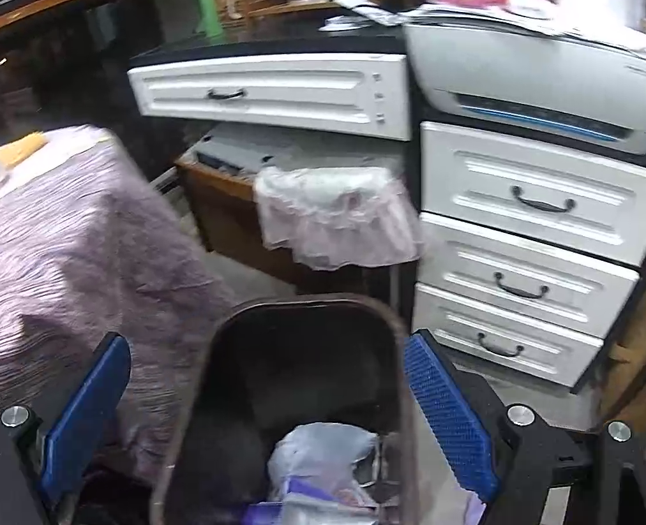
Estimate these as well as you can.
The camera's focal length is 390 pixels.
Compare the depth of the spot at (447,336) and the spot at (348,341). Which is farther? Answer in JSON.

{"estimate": "spot at (447,336)"}

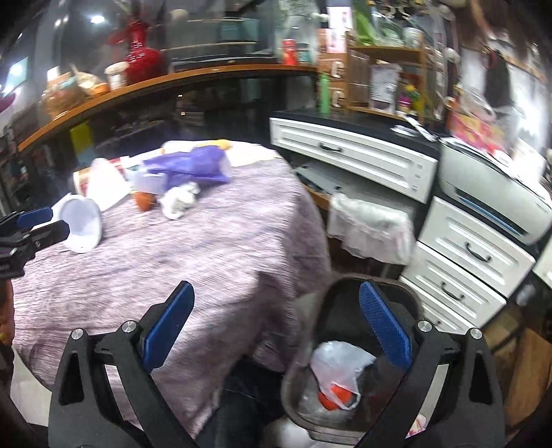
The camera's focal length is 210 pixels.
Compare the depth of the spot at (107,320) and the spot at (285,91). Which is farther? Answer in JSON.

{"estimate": "spot at (285,91)"}

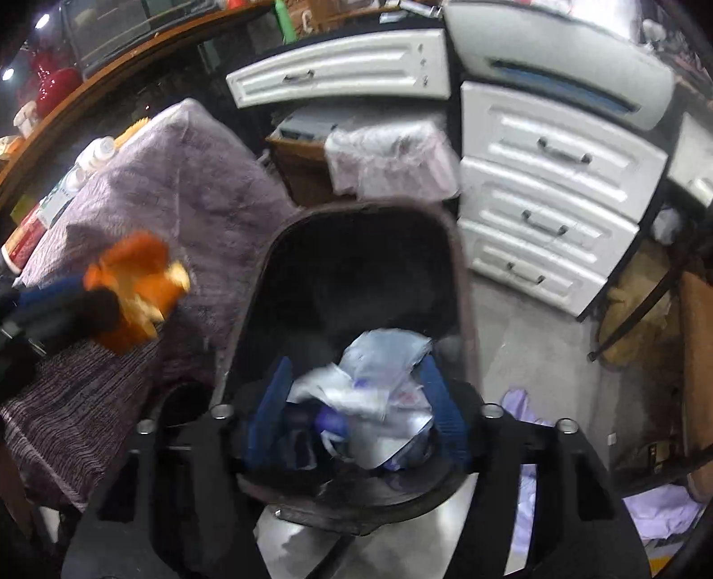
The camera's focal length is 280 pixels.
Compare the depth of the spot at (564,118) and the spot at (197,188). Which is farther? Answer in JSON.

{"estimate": "spot at (564,118)"}

